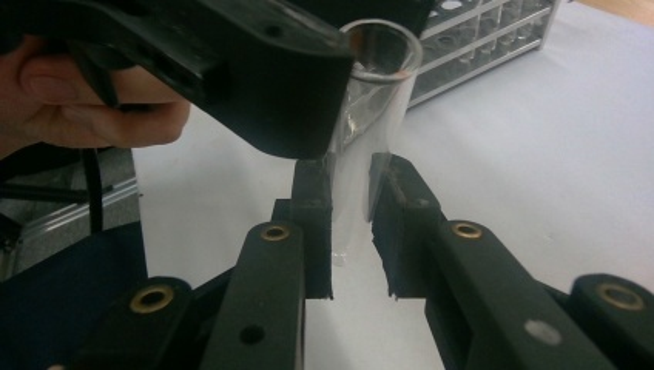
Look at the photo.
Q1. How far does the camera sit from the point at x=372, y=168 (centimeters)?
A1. 8.0cm.

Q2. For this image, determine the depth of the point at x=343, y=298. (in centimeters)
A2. 20.5cm.

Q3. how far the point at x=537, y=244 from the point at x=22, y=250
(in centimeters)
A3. 145.9cm.

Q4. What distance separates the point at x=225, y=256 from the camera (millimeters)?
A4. 237mm.

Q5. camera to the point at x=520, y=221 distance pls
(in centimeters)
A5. 21.7cm.

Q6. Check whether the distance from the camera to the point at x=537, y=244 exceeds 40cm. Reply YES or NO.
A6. NO.

